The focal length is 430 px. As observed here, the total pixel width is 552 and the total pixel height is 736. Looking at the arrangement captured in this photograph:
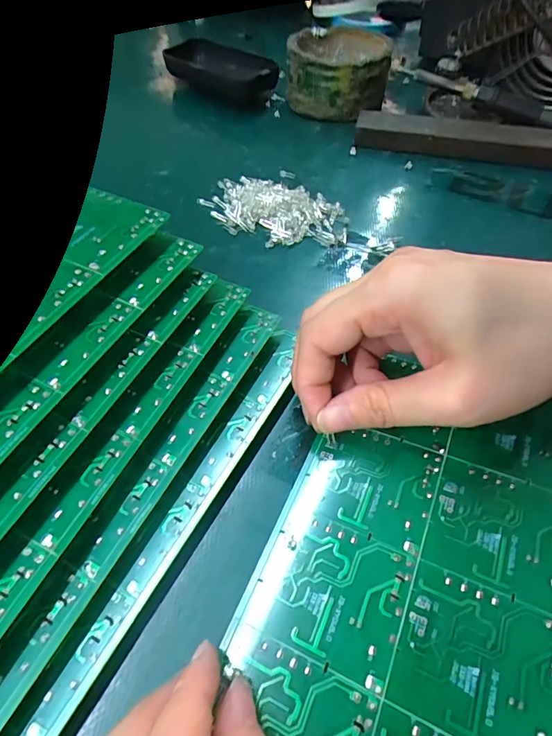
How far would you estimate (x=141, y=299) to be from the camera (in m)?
0.179

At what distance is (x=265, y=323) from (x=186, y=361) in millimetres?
47

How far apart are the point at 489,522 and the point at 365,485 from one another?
0.158 ft

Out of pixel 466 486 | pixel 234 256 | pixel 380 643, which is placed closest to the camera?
pixel 380 643

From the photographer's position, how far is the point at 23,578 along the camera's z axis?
13.6cm

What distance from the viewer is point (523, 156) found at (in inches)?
12.18

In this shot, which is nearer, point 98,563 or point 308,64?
point 98,563

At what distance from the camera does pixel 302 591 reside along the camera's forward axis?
0.510 feet

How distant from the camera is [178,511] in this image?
0.170 m

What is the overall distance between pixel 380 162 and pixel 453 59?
0.358 feet

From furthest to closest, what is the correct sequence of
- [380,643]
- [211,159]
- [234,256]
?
[211,159]
[234,256]
[380,643]

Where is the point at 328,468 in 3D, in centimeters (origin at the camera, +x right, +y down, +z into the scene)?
(2.3, 4.3, 18.4)

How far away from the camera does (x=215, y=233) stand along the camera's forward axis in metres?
0.280

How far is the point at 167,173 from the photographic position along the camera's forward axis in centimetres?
31.5

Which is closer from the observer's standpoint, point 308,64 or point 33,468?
point 33,468

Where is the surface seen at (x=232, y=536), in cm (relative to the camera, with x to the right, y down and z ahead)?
(-1.7, 6.8, 17.3)

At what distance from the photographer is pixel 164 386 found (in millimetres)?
178

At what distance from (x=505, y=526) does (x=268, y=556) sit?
3.58 inches

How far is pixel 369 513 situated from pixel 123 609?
97mm

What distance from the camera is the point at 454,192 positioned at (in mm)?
305

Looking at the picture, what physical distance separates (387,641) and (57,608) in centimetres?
11.1

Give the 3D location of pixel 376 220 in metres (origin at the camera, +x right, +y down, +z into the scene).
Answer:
(0.068, -0.099, 0.287)

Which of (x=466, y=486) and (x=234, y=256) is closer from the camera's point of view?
(x=466, y=486)
